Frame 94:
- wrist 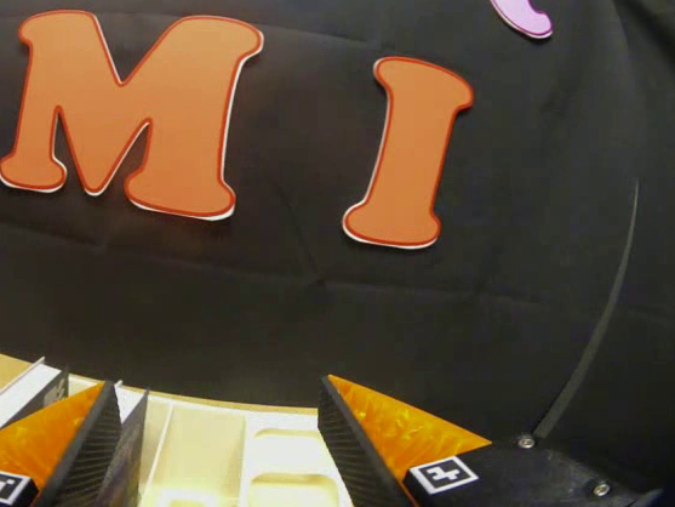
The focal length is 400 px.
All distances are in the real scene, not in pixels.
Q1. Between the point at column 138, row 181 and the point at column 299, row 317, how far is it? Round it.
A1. Straight-line distance, the point at column 299, row 317 to the point at column 138, row 181: 0.32m.

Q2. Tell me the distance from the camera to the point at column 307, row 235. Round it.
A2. The point at column 307, row 235 appears at a camera distance of 0.53m.

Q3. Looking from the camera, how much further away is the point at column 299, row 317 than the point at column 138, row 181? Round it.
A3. Along the optical axis, the point at column 299, row 317 is offset behind the point at column 138, row 181 by 0.13m.

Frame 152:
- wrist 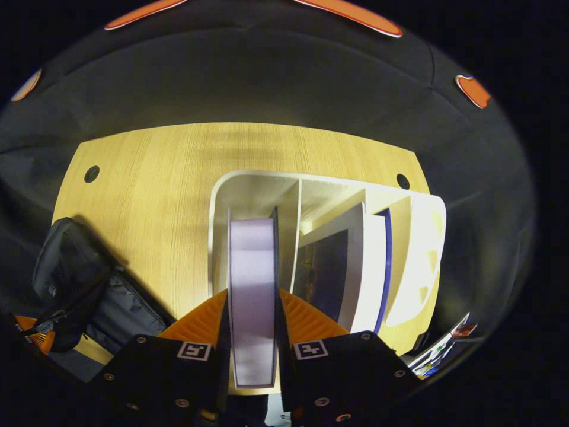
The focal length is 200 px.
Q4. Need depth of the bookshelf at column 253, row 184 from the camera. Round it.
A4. The estimated depth of the bookshelf at column 253, row 184 from the camera is 0.20m.

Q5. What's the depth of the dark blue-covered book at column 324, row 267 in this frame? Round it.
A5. In camera coordinates, the dark blue-covered book at column 324, row 267 has a depth of 0.19m.

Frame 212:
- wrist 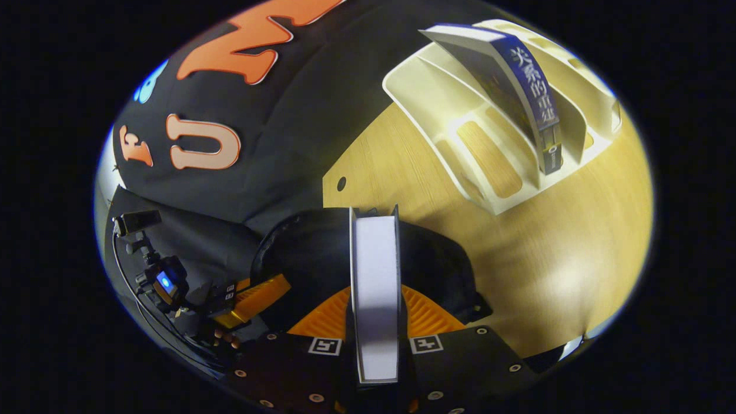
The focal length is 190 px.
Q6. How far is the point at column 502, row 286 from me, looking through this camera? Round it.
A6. The camera is separated from the point at column 502, row 286 by 0.20m.

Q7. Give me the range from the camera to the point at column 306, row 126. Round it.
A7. The distance from the camera to the point at column 306, row 126 is 0.51m.

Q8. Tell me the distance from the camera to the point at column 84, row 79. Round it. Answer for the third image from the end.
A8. Relative to the camera, the point at column 84, row 79 sits at a depth of 0.38m.

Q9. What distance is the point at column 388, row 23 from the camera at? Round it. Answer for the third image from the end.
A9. The point at column 388, row 23 lies at roughly 0.46m from the camera.

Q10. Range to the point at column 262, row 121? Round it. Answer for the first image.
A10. The point at column 262, row 121 appears at a camera distance of 0.46m.

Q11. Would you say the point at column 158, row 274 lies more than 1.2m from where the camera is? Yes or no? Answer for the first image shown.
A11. No

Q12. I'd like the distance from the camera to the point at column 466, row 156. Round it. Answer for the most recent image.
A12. The distance from the camera to the point at column 466, row 156 is 0.30m.

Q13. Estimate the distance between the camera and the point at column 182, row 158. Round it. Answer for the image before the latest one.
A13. As far as I can tell, the point at column 182, row 158 is 0.35m from the camera.

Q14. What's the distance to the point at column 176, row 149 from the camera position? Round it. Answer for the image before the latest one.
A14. The camera sees the point at column 176, row 149 at a depth of 0.36m.

